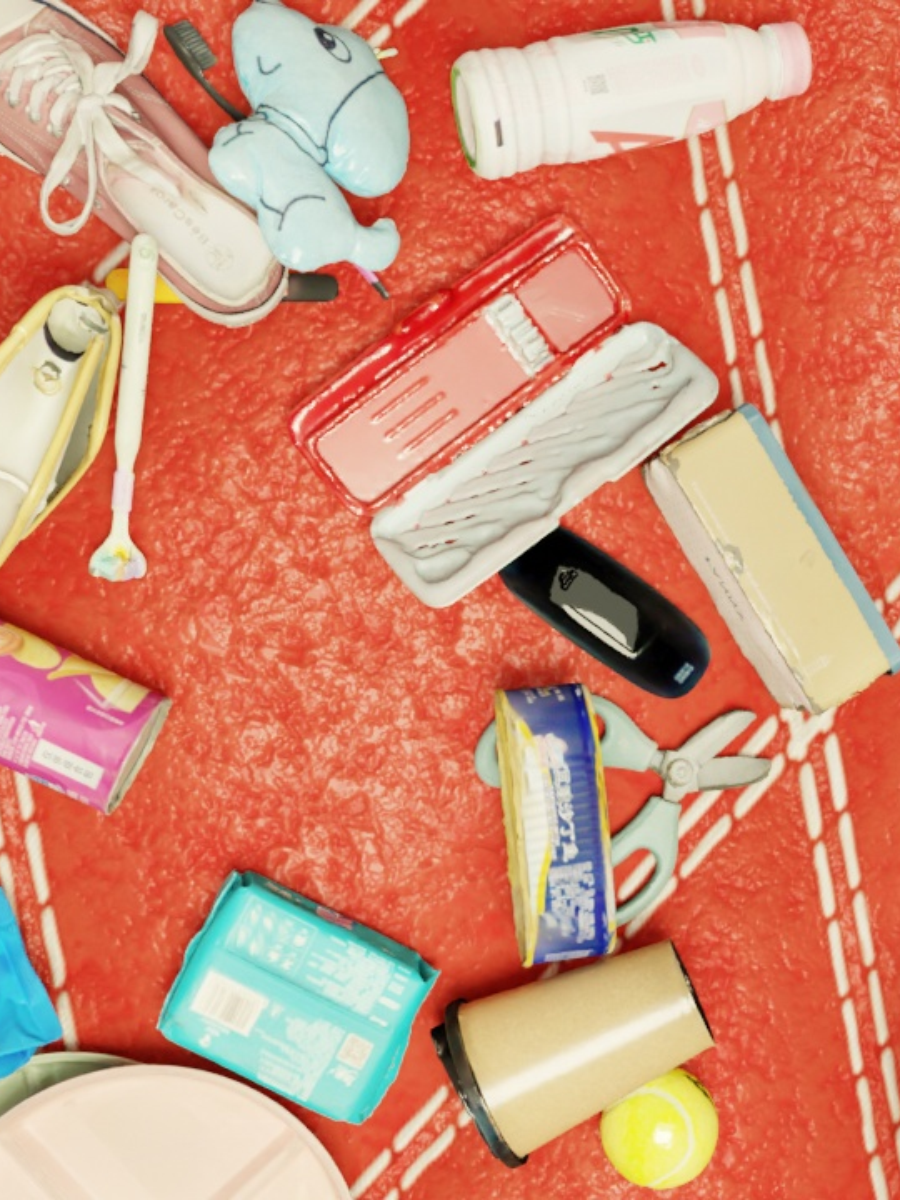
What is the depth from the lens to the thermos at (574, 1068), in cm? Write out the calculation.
Edge pixels: (460, 1096), (692, 986)
Actual size parallel to the image plane ~ 13.7 cm
Apparent size = sqrt((692 - 460)**2 + (1096 - 986)**2) = 257 px
Focal length ~ 1530 px
Distance from the camera = focal length * actual size / apparent size = 1530 * 13.7 / 257 = 81.6 cm
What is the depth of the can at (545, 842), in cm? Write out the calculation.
Edge pixels: (540, 686), (572, 959)
Actual size parallel to the image plane ~ 14.6 cm
Apparent size = sqrt((572 - 540)**2 + (959 - 686)**2) = 275 px
Distance from the camera = focal length * actual size / apparent size = 1530 * 14.6 / 275 = 81.2 cm
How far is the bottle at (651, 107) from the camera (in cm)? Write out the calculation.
Edge pixels: (456, 121), (811, 50)
Actual size parallel to the image plane ~ 20.0 cm
Apparent size = sqrt((811 - 456)**2 + (121 - 50)**2) = 362 px
Distance from the camera = focal length * actual size / apparent size = 1530 * 20.0 / 362 = 84.5 cm
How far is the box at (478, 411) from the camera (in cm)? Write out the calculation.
Edge pixels: (384, 561), (676, 337)
Actual size parallel to the image plane ~ 20.1 cm
Apparent size = sqrt((676 - 384)**2 + (561 - 337)**2) = 368 px
Distance from the camera = focal length * actual size / apparent size = 1530 * 20.1 / 368 = 83.6 cm
